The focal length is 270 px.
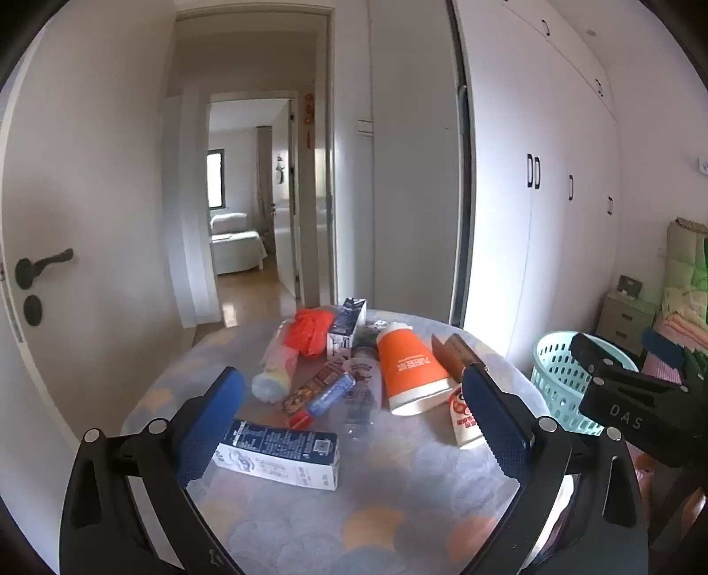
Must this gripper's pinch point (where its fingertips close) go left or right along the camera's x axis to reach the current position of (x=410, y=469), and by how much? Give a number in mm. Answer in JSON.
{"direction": "right", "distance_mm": 58}

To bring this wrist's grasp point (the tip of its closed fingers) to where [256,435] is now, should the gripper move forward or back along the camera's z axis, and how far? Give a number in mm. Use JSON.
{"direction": "forward", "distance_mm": 81}

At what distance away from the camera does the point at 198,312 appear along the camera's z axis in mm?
2182

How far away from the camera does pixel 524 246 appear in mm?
850

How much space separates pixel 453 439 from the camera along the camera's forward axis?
0.265 meters

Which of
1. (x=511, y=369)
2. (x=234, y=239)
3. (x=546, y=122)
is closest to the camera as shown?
(x=511, y=369)

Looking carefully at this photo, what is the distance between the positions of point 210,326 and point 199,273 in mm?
484

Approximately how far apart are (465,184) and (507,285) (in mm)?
399

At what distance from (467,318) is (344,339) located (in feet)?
1.811

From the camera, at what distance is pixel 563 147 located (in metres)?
0.827

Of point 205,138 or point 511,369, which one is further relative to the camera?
point 205,138

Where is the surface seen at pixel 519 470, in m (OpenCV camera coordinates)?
(0.048, 0.052, 0.055)

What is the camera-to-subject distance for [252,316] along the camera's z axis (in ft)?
7.846

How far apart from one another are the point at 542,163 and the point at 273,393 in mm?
1141

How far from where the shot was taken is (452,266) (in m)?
0.792

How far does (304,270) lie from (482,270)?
1883 mm

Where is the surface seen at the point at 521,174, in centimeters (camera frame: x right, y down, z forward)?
(57.7, -40.7, 74.2)

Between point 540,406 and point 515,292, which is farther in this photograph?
point 515,292

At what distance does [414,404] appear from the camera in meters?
0.307

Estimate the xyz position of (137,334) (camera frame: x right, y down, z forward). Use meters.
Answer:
(-0.714, 0.139, 0.679)

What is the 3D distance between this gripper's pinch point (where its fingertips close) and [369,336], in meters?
0.292

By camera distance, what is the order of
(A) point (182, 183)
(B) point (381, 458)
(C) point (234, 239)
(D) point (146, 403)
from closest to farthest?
(B) point (381, 458) < (D) point (146, 403) < (A) point (182, 183) < (C) point (234, 239)

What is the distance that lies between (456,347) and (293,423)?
0.245 metres

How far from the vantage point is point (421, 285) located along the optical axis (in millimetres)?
970

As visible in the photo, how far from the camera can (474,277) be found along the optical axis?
2.488ft

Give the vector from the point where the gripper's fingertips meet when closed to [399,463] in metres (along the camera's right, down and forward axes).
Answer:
(0.048, 0.145, 0.111)

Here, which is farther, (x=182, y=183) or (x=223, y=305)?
(x=223, y=305)
